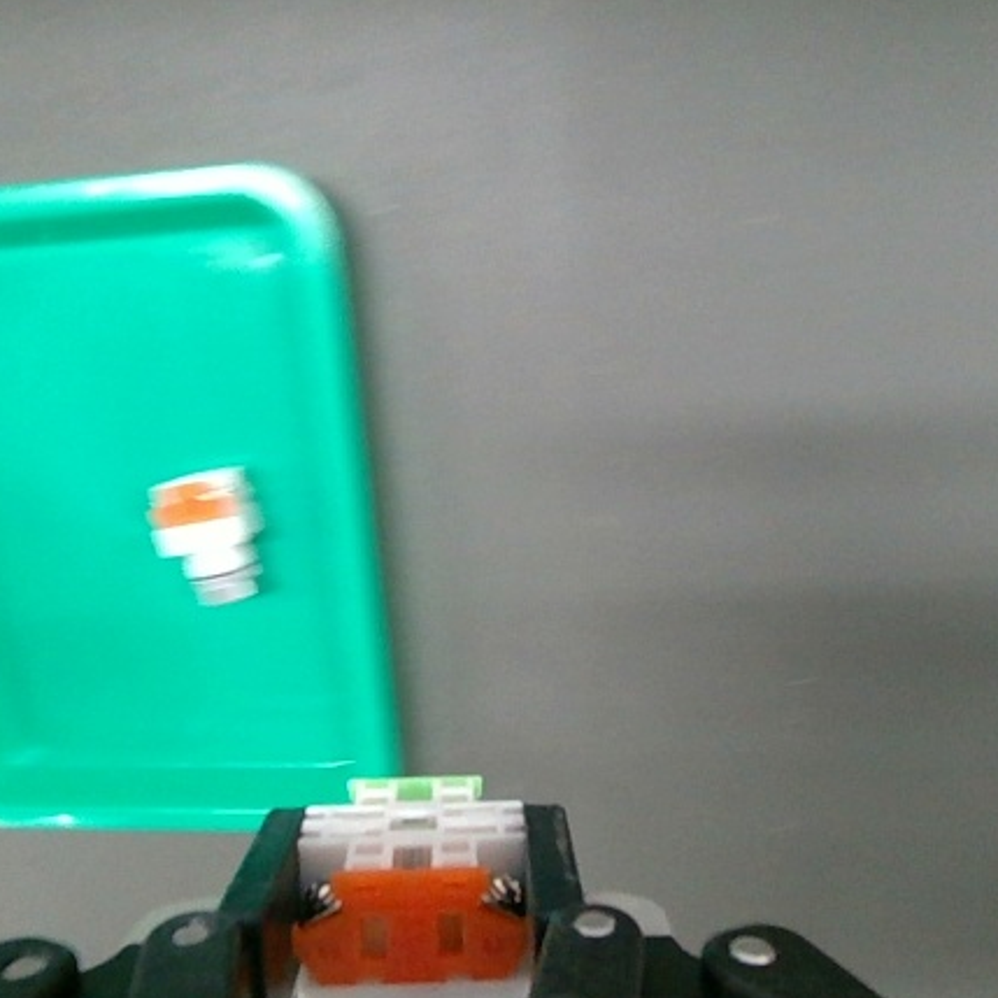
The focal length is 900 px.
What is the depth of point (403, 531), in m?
0.453
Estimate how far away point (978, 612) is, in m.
0.433
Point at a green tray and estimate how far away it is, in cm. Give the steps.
Pixel: (36, 354)
Opposite edges: (54, 185), (125, 828)
Size in pixels = sqrt((125 - 54)^2 + (828 - 185)^2) = 647 px
Physical size: about 33.2 cm
Depth = focal length * physical size / size in pixels = 900 * 33.2 / 647 = 46.2 cm
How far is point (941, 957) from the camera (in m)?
0.496
